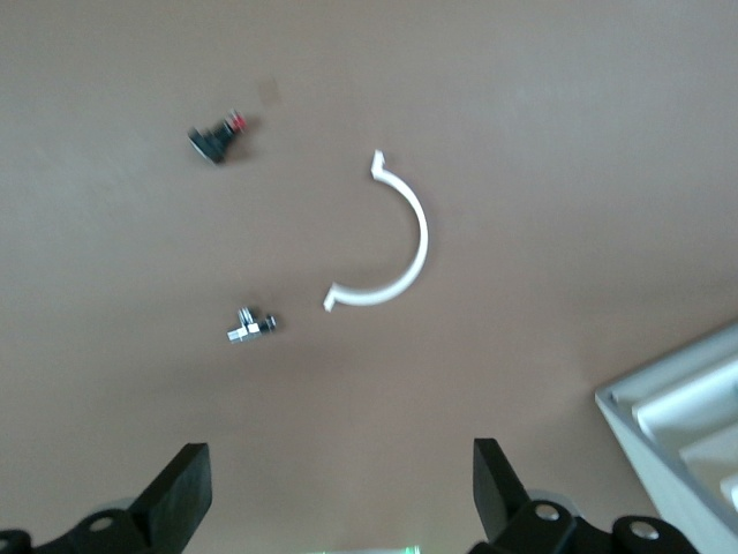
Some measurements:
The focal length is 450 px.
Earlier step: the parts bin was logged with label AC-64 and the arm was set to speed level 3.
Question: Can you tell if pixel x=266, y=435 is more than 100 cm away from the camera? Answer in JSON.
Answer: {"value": false}

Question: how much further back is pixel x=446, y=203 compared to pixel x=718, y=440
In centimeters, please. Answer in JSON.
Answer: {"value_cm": 11.8}

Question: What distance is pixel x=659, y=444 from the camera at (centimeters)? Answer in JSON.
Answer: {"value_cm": 44.6}

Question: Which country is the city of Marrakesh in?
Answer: Morocco

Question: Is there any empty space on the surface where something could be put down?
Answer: Yes, much of the surface is clear.

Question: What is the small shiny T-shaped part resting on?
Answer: The brownish-grey surface.

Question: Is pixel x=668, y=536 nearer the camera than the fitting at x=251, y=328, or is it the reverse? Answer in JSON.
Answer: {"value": "pixel x=668, y=536"}

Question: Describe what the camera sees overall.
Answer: Two black gripper fingers reach in from the bottom of the view over a plain brownish-grey surface. On the surface are a white curved piece, a small shiny metal T-shaped part and a small dark part with a red bit at one end. Part of a pale tray with compartments shows at the lower right.

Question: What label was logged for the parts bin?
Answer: AC-64

